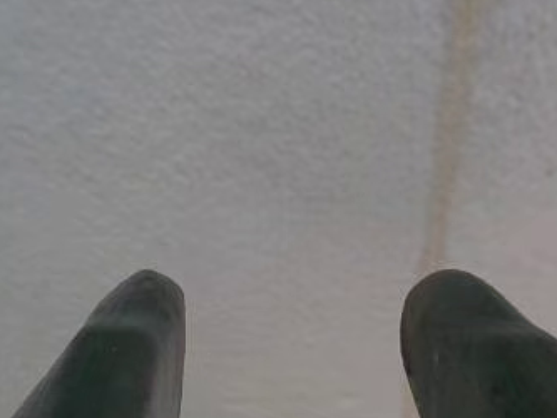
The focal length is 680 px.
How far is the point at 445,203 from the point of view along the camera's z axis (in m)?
0.202

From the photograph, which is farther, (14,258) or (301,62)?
(14,258)

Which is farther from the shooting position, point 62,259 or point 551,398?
point 62,259

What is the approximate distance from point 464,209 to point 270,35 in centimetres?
7.5

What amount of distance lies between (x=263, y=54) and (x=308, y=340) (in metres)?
0.100

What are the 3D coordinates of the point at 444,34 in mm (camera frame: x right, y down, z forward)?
(41, -44, 177)

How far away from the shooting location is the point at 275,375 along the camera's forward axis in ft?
0.796

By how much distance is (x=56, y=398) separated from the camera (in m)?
0.064

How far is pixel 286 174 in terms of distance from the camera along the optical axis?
0.202 m

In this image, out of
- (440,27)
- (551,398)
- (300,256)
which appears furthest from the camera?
(300,256)

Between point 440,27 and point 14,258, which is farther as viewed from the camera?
point 14,258

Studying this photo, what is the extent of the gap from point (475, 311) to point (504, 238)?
0.128 m

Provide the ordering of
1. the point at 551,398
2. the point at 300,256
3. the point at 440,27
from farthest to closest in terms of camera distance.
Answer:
the point at 300,256, the point at 440,27, the point at 551,398

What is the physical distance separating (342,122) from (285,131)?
0.016 meters

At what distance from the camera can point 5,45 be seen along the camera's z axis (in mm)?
189

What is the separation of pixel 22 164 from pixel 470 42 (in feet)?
0.439

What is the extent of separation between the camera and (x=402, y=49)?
0.180 meters

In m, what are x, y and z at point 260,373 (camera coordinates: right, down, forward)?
(-0.007, 0.060, 0.243)

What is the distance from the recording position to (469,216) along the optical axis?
0.668 ft

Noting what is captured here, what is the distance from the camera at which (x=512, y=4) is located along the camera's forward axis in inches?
6.81

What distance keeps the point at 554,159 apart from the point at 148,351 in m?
0.152

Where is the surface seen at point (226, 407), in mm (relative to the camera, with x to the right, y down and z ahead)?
(-20, 76, 253)

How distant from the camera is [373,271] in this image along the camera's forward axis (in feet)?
0.709
